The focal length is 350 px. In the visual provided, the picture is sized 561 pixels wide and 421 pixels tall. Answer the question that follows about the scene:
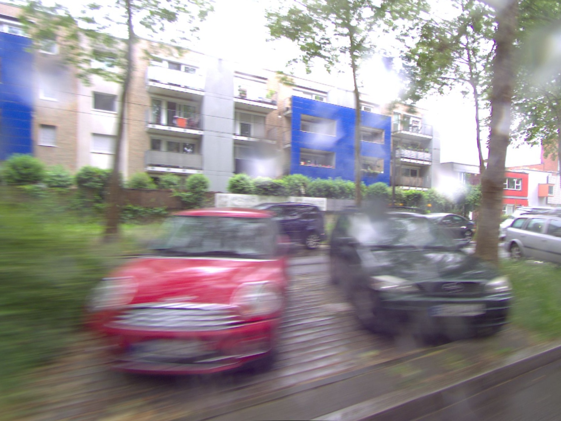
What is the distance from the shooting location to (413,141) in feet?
124

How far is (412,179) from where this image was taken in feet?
118

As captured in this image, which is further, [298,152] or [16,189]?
[298,152]

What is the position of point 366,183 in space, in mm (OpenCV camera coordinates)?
(8328, -2508, 32933)

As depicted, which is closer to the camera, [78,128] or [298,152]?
[78,128]

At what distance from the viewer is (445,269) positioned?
12.2ft

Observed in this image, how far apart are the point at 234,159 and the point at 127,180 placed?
24.7 feet

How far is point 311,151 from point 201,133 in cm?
1052

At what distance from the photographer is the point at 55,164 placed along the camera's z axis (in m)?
21.7

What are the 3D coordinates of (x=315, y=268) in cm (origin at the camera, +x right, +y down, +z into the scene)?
(84, 132, 812)

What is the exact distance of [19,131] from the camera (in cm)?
2057

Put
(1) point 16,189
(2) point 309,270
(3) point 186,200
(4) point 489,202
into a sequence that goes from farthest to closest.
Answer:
(3) point 186,200 > (1) point 16,189 > (2) point 309,270 > (4) point 489,202

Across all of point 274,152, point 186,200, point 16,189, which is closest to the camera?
point 16,189

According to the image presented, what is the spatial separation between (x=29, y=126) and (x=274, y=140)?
52.3 feet

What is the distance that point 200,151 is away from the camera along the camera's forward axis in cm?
2554

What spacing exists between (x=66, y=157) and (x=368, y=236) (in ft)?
76.1

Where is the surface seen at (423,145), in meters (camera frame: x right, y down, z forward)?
(16.03, -7.04, 37.98)

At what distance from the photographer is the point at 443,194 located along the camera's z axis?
33.7 metres

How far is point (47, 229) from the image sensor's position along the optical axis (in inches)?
196

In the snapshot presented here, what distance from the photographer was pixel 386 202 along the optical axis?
30519 mm

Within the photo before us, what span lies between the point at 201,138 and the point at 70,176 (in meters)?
9.83

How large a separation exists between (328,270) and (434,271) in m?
3.26
